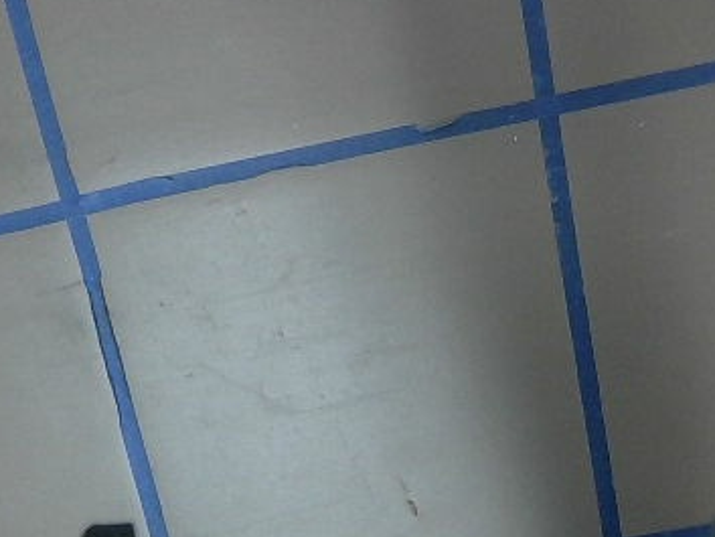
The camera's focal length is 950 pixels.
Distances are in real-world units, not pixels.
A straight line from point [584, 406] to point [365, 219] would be 15.0 centimeters long.
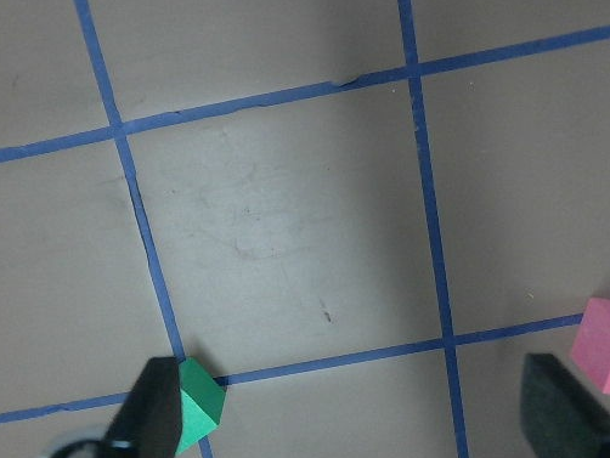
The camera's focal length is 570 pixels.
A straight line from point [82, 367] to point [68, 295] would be 7.0 centimeters long.
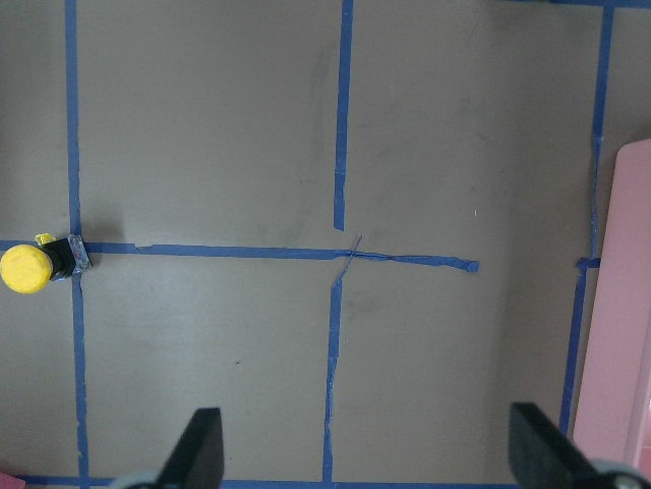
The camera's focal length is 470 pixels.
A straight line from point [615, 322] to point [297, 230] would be 29.7 centimeters long.
